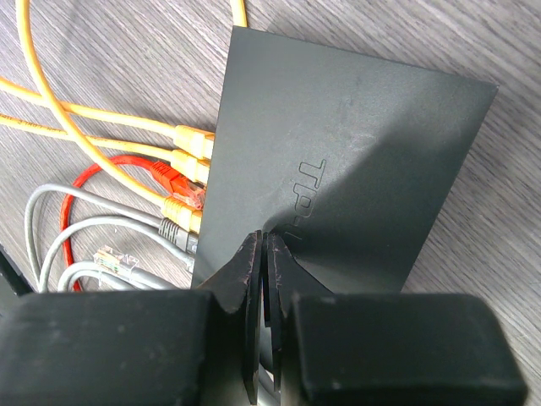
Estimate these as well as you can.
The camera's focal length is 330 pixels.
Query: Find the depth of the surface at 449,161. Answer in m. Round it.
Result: 0.11 meters
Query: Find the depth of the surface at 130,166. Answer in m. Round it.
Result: 0.22 meters
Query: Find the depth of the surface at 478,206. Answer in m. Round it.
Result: 0.13 meters
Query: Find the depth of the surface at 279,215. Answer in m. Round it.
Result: 0.14 meters
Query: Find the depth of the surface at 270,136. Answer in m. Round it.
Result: 0.14 meters
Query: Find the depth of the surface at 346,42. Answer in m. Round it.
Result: 0.14 meters
